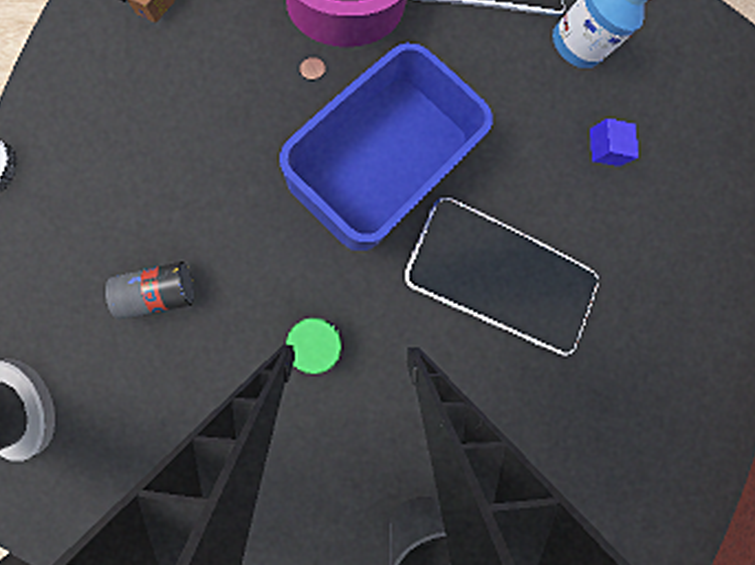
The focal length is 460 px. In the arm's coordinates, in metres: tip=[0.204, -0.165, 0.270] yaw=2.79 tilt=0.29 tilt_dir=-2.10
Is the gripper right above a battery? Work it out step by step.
Battery: pixel (150, 291)
Spot straight below the gripper: (338, 324)
Gap right in the picture ≈ -0.137 m
Gap up in the picture ≈ 0.022 m
Picture right, in the arm's axes = (cos(yaw), sin(yaw)) = (cos(2.79), sin(2.79)) = (-0.939, 0.344)
Picture up, in the arm's axes = (-sin(yaw), cos(yaw)) = (-0.344, -0.939)
Move = gap right × picture right + gap up × picture up = -0.137 × (-0.939, 0.344) + 0.022 × (-0.344, -0.939) = (0.121, -0.068) m
New position = tip + move = (0.204, -0.165) + (0.121, -0.068) = (0.325, -0.233) m
Length of the move = √(0.121² + (-0.068)²) = 0.139 m
Lined up (within 0.02 m)? 0.139 ≥ 0.02, so no
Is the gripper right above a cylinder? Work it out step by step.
Cylinder: pixel (315, 346)
Spot straight below the gripper: (338, 324)
Gap right in the picture ≈ -0.017 m
Gap up in the picture ≈ -0.014 m
Picture right, in the arm's axes = (cos(yaw), sin(yaw)) = (cos(2.79), sin(2.79)) = (-0.939, 0.344)
Picture up, in the arm's axes = (-sin(yaw), cos(yaw)) = (-0.344, -0.939)
Move = gap right × picture right + gap up × picture up = -0.017 × (-0.939, 0.344) + (-0.014) × (-0.344, -0.939) = (0.021, 0.007) m
New position = tip + move = (0.204, -0.165) + (0.021, 0.007) = (0.225, -0.158) m
Length of the move = √(0.021² + 0.007²) = 0.022 m
Lined up (within 0.02 m)? 0.022 ≥ 0.02, so no
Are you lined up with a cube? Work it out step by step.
Cube: pixel (613, 141)
Spot straight below the gripper: (338, 324)
Gap right in the picture ≈ 0.225 m
Gap up in the picture ≈ 0.153 m
Picture right, in the arm's axes = (cos(yaw), sin(yaw)) = (cos(2.79), sin(2.79)) = (-0.939, 0.344)
Picture up, in the arm's axes = (-sin(yaw), cos(yaw)) = (-0.344, -0.939)
Move = gap right × picture right + gap up × picture up = 0.225 × (-0.939, 0.344) + 0.153 × (-0.344, -0.939) = (-0.264, -0.066) m
New position = tip + move = (0.204, -0.165) + (-0.264, -0.066) = (-0.060, -0.231) m
Length of the move = √((-0.264)² + (-0.066)²) = 0.272 m
Lined up (within 0.02 m)? 0.272 ≥ 0.02, so no
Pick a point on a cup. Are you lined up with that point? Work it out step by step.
Cup: pixel (423, 563)
Spot straight below the gripper: (338, 324)
Gap right in the picture ≈ 0.068 m
Gap up in the picture ≈ -0.191 m
Picture right, in the arm's axes = (cos(yaw), sin(yaw)) = (cos(2.79), sin(2.79)) = (-0.939, 0.344)
Picture up, in the arm's axes = (-sin(yaw), cos(yaw)) = (-0.344, -0.939)
Move = gap right × picture right + gap up × picture up = 0.068 × (-0.939, 0.344) + (-0.191) × (-0.344, -0.939) = (0.002, 0.203) m
New position = tip + move = (0.204, -0.165) + (0.002, 0.203) = (0.206, 0.038) m
Length of the move = √(0.002² + 0.203²) = 0.203 m
Lined up (within 0.02 m)? 0.203 ≥ 0.02, so no
